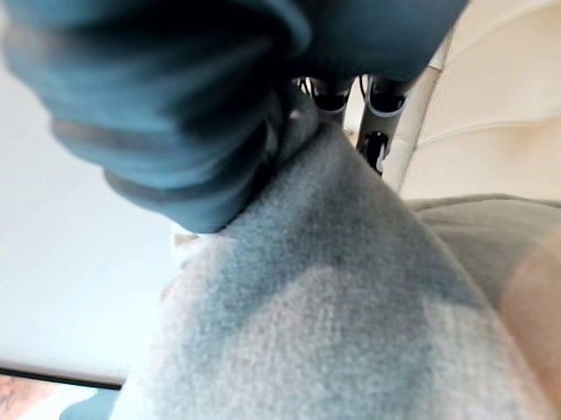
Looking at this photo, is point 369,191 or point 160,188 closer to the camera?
point 160,188

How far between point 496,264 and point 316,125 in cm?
6.7

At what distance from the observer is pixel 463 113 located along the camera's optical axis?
0.512 meters

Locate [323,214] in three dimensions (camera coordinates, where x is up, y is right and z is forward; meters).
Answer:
(0.002, 0.016, 0.081)

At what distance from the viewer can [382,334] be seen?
0.071m

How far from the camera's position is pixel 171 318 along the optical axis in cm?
7.5

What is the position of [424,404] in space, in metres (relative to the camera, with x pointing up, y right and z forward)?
(-0.043, 0.037, 0.066)

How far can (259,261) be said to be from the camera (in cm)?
7.7

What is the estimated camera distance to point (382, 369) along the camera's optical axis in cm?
6.8

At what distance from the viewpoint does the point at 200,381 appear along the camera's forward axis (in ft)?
0.228

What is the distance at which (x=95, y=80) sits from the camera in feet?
0.141

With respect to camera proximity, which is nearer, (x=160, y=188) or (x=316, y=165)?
(x=160, y=188)

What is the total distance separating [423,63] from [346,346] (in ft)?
0.263

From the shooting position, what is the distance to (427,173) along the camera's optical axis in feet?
1.843

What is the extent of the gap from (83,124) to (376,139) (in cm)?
12.4

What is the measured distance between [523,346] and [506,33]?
626 millimetres

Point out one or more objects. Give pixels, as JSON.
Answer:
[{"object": "grey cloth", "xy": [351, 305]}]
